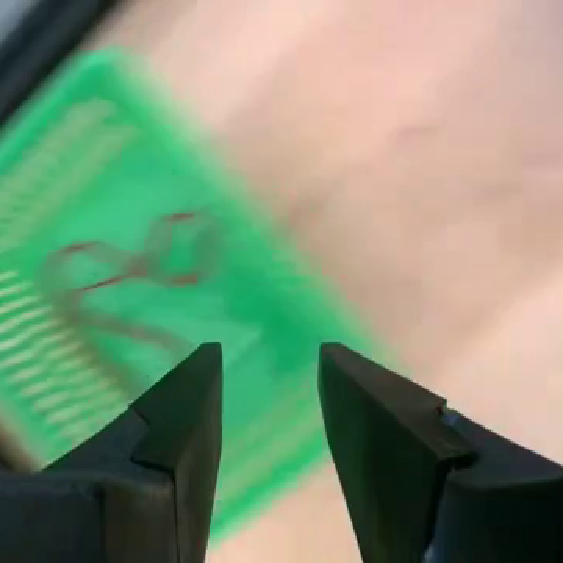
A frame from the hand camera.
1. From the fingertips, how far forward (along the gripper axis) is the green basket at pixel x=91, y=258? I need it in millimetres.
Approx. 118mm.
